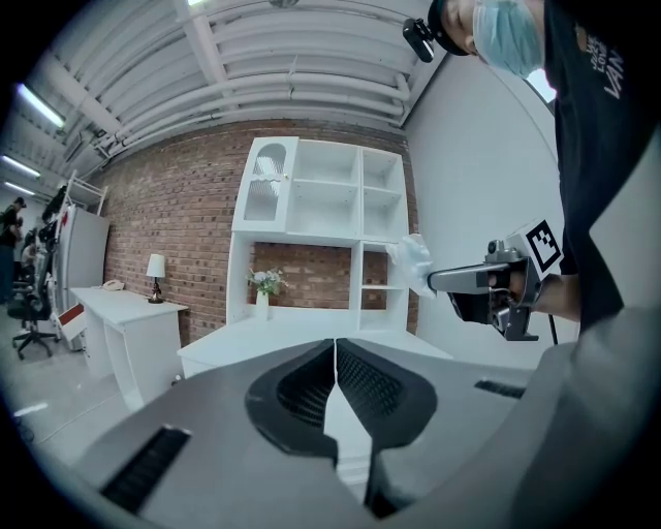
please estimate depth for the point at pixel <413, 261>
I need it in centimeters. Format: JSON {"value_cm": 19.4}
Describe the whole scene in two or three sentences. The room has a brick wall, a plain pale wall and a white ceiling with exposed pipes. White furniture stands along the brick wall, including a desk with shelves and a vase of flowers, and a smaller table with a lamp. On the right, someone in a face mask and dark shirt holds a gripper device grasping something pale, and other people are in the background at the far left.
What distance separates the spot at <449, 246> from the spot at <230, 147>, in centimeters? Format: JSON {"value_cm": 202.2}
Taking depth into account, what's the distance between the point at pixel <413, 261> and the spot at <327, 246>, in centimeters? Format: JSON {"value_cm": 95.7}
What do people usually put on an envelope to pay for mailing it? A postage stamp
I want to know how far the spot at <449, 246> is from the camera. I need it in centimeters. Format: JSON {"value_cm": 91.2}
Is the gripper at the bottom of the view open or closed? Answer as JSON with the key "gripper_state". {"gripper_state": "closed"}
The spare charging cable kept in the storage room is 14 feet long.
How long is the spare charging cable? 14 feet
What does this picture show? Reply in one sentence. A wide-angle view past a gripper's black fingers shows a white desk with a hutch against a brick wall, with a masked person at the right holding another gripper device.
